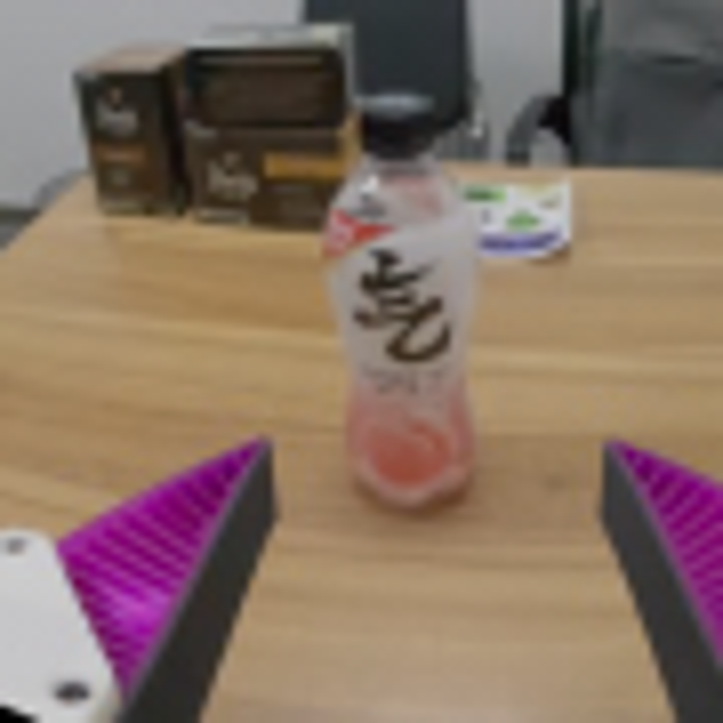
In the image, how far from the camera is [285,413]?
17.14 inches

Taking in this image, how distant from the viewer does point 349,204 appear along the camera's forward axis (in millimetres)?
274

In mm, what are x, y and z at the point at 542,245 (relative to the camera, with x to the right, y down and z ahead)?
(147, -93, 556)

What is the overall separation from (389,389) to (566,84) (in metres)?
1.119

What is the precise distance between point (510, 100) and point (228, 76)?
1.325 m

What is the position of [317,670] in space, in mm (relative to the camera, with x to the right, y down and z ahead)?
(-23, 144, 300)

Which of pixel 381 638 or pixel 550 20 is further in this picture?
pixel 550 20

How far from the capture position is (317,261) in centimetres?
57.4

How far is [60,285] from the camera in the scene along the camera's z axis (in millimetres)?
566

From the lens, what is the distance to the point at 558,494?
1.208 ft

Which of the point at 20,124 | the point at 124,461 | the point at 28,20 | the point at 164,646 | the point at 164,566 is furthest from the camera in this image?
the point at 20,124

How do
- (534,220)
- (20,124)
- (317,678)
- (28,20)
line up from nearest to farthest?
(317,678) < (534,220) < (28,20) < (20,124)

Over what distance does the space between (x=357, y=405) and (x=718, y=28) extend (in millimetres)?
1131

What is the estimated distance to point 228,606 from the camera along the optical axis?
0.121m

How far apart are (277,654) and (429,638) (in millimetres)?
70

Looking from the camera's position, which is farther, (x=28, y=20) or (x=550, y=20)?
(x=28, y=20)

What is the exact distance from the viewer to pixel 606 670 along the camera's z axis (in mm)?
282

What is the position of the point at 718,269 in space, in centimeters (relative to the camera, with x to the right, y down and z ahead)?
(29.0, -6.5, 52.0)

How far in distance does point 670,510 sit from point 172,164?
1.891 ft

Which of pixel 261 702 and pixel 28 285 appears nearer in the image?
pixel 261 702

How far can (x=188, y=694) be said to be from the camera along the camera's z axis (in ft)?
0.314

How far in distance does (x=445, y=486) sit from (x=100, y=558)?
261 mm

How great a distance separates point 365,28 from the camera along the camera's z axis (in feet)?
4.584
